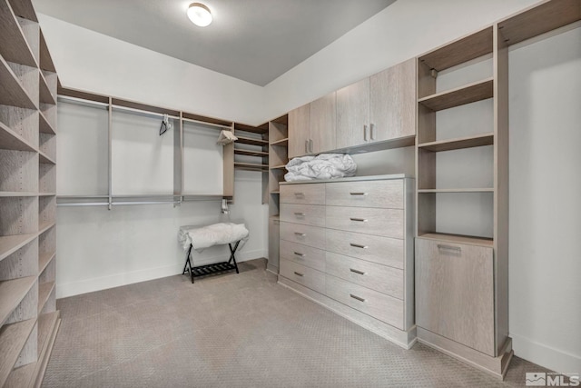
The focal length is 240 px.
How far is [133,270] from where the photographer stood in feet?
9.55

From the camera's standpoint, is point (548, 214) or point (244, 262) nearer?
point (548, 214)

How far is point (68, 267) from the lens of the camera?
254cm

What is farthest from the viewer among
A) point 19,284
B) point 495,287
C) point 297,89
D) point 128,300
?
point 297,89

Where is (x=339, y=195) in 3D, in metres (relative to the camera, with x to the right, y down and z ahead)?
(0.44, 0.02, 2.18)

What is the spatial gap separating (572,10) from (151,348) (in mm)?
3317

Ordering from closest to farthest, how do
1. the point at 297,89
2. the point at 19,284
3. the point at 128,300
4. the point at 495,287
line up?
the point at 19,284
the point at 495,287
the point at 128,300
the point at 297,89

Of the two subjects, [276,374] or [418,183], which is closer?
[276,374]

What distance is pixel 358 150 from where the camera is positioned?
2.44 m

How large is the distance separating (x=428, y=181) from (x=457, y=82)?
79 cm

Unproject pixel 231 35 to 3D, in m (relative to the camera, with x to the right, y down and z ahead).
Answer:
(-0.67, -1.79, 2.75)

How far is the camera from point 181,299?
8.13ft

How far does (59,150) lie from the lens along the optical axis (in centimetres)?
247

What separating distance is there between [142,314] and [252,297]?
1.00 metres

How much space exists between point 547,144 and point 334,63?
2.15m

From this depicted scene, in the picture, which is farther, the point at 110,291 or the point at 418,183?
the point at 110,291

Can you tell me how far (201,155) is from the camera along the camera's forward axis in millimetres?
3354

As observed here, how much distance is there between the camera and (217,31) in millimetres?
2678

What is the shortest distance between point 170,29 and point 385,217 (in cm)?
293

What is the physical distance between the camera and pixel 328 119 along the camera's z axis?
2.48m

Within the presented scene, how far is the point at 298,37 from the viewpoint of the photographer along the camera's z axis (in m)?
2.81

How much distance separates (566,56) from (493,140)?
618 mm

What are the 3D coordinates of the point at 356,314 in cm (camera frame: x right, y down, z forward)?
(55, 101, 203)
